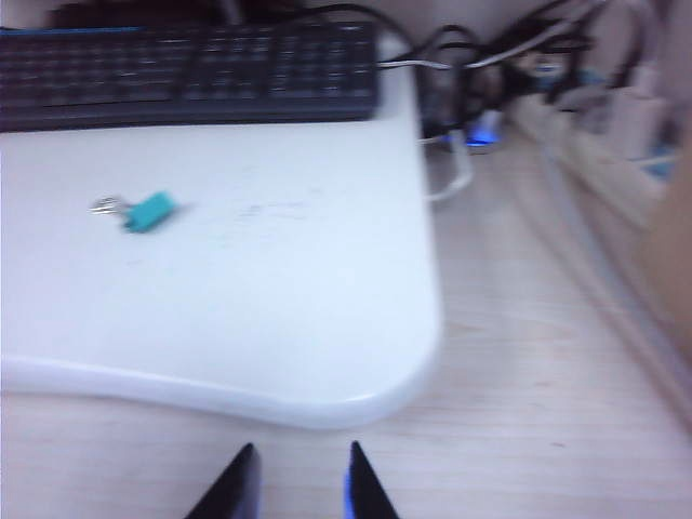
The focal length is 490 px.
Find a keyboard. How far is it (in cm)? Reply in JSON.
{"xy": [123, 76], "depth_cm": 37.5}
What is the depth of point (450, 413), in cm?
24.2
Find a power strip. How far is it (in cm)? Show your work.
Location: (619, 181)
Endpoints: (574, 173), (600, 138)
Span in pixels = √((600 − 574)² + (173 − 138)²) = 44 px
True span ≈ 3.2 cm
Distance from the camera = focal length × true span / span in pixels = 490 × 3.2 / 44 = 35.6 cm
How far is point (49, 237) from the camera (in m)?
0.265
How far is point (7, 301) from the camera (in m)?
0.229
